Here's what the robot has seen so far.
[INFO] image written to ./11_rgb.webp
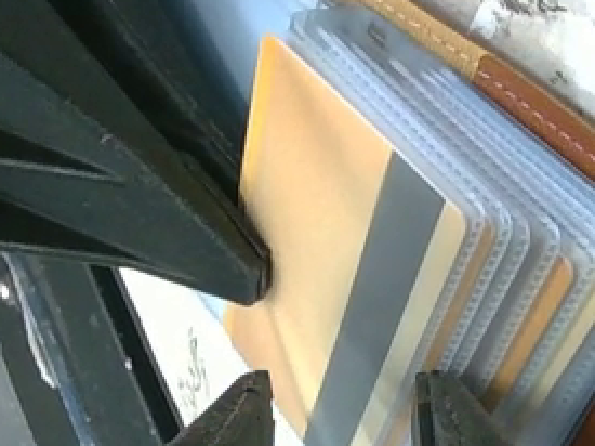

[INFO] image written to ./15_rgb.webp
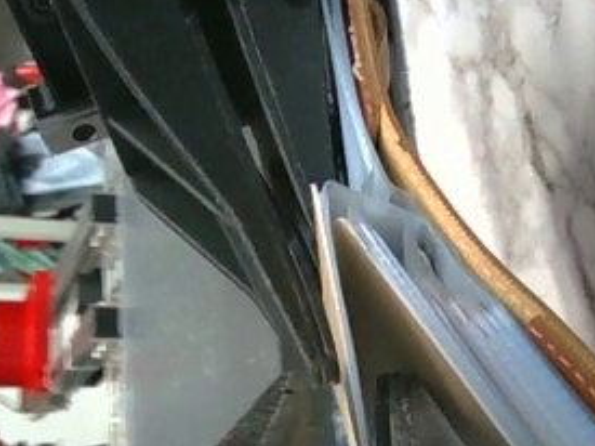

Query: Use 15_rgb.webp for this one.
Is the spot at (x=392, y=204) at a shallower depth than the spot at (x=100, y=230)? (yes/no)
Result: yes
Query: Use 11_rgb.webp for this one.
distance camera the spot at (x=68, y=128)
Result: 17 centimetres
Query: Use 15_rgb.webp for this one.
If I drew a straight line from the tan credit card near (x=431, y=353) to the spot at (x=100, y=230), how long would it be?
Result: 77 centimetres
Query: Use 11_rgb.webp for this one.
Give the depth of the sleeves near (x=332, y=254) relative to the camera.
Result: 16 centimetres
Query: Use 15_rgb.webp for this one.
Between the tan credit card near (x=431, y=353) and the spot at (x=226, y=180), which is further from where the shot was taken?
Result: the spot at (x=226, y=180)
